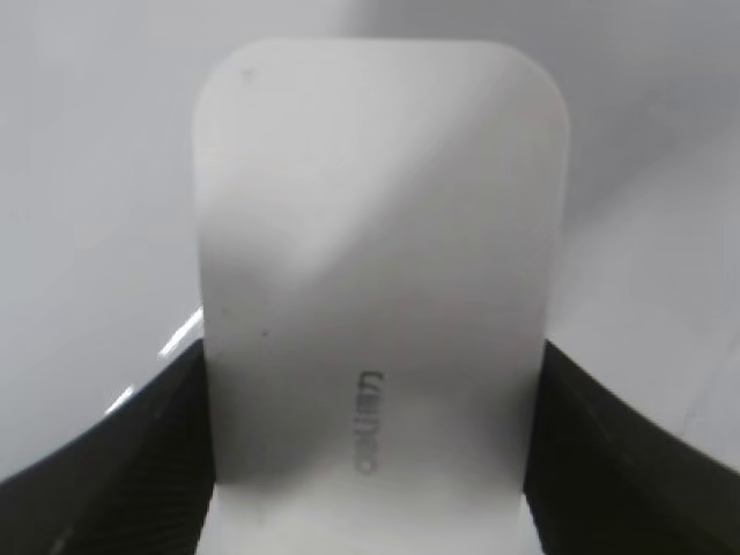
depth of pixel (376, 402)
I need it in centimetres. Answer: 10.1 centimetres.
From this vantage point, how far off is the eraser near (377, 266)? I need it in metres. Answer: 0.095 metres.
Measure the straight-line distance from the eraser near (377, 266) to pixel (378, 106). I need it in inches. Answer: 1.0 inches.
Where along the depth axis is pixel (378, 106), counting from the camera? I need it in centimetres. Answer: 9.1 centimetres.
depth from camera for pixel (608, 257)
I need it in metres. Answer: 0.210 metres.
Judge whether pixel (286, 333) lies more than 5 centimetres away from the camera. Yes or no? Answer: Yes.
